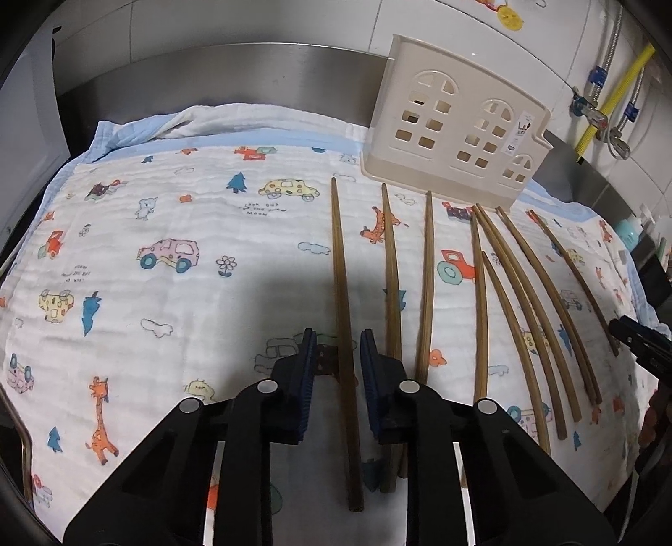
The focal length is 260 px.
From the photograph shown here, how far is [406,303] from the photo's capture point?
0.526 feet

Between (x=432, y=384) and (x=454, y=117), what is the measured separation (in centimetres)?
20.7

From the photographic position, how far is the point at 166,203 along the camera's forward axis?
174 millimetres

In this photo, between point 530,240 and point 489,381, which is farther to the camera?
point 530,240

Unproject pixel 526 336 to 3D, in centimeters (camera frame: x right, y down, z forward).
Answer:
(14.7, 5.1, 16.0)

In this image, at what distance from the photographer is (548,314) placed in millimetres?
177

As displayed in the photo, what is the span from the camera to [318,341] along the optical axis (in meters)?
0.135

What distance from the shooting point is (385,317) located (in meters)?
0.151

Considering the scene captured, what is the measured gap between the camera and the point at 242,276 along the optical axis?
0.490 feet

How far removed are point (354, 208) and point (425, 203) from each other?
0.076 meters

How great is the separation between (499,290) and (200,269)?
8.63 inches

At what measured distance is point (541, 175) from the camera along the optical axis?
350 millimetres

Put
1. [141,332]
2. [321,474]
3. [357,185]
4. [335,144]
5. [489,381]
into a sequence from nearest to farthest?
1. [321,474]
2. [141,332]
3. [489,381]
4. [357,185]
5. [335,144]

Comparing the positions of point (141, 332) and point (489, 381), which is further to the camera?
point (489, 381)

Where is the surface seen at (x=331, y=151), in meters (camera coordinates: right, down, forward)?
(-0.008, -0.130, 0.260)

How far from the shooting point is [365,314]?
150 mm

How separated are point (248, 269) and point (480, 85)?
0.748 feet

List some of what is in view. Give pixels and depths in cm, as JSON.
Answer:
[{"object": "cartoon-printed cloth", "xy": [168, 251], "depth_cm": 14.9}, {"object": "cream holder", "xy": [454, 134], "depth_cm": 19.1}]
